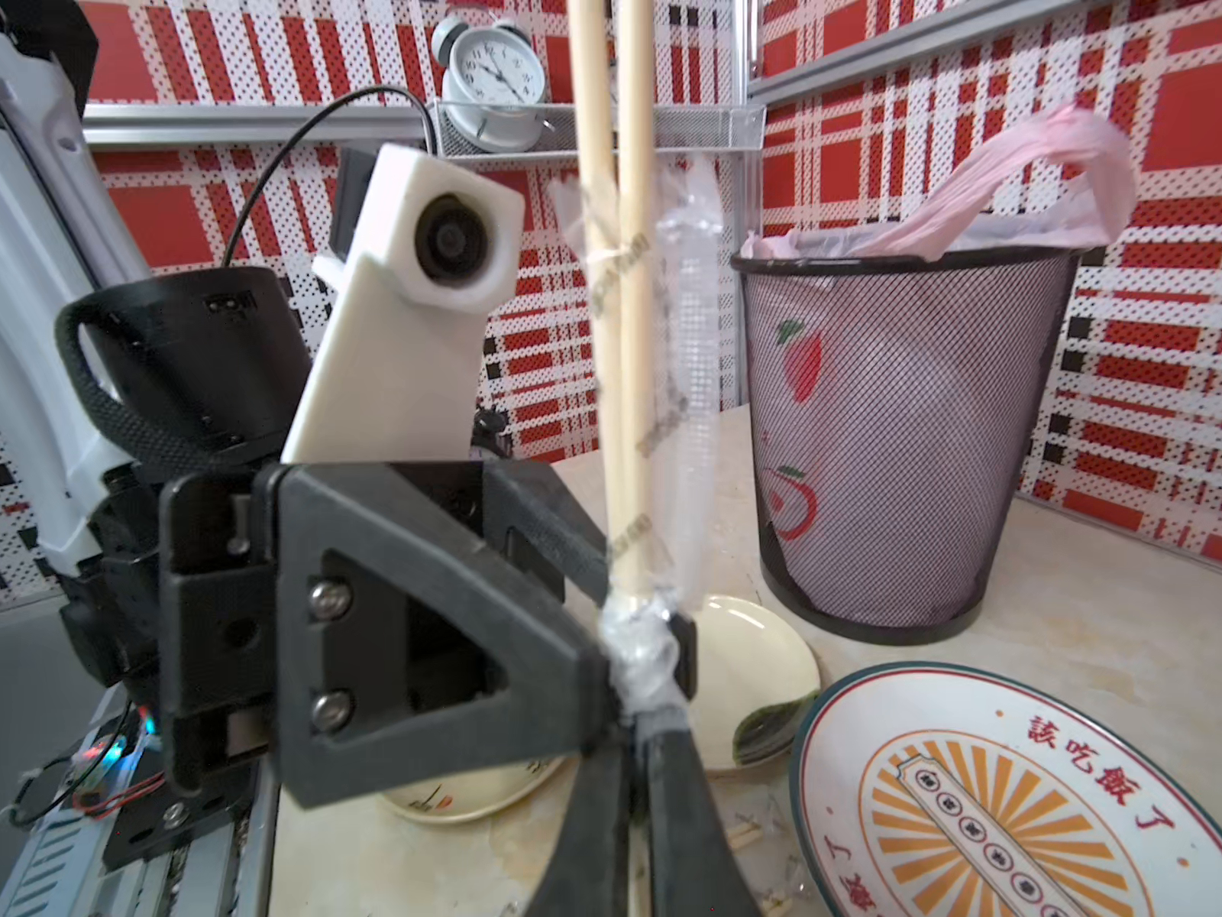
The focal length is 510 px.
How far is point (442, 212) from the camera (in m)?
0.125
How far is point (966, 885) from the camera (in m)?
0.252
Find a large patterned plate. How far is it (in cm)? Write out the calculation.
Position in the image: (972, 804)
Opposite edges: (790, 789), (1181, 789)
Size in the image = 1181 - 790 = 391 px
Real size ≈ 19.9 cm
Distance from the camera = focal length * real size / size in the image = 510 * 19.9 / 391 = 26.0 cm
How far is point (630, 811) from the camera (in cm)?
8.0
